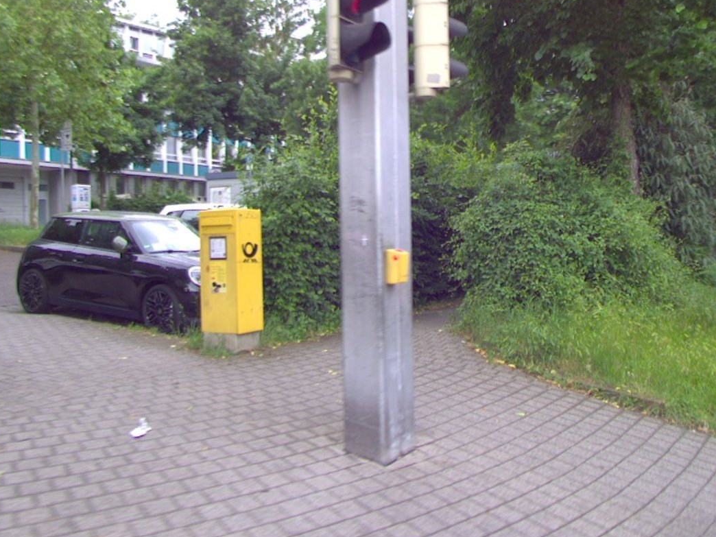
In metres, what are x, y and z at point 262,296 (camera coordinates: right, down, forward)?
(-0.97, 0.27, 6.95)

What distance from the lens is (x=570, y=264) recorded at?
7.53 m

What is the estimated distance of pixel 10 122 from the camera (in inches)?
894

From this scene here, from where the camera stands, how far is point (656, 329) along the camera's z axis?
6978 millimetres

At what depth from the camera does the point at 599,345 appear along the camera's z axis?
20.9 ft

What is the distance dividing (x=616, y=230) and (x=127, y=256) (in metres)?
5.95

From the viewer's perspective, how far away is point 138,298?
8555 millimetres

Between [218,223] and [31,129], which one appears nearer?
[218,223]

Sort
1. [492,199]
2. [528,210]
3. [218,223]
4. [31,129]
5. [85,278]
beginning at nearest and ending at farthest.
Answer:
1. [218,223]
2. [528,210]
3. [492,199]
4. [85,278]
5. [31,129]

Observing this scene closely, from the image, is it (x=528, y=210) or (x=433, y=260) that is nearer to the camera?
(x=528, y=210)

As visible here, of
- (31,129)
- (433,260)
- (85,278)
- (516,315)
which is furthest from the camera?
(31,129)

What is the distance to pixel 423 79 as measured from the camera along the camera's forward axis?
4.44 m

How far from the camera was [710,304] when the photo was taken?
846cm

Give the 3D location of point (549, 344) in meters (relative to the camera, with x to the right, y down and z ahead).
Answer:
(1.81, 0.69, 6.50)

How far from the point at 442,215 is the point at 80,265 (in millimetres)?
5397

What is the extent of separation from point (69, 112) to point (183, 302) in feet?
54.9

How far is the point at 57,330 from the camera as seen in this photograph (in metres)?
7.71

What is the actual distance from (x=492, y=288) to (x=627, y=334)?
1.72m

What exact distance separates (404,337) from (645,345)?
2398mm

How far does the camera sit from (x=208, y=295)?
6.85m

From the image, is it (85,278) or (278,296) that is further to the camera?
(85,278)

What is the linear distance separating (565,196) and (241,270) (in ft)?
13.7

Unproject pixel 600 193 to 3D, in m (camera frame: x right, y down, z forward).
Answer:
(2.92, -0.87, 8.19)
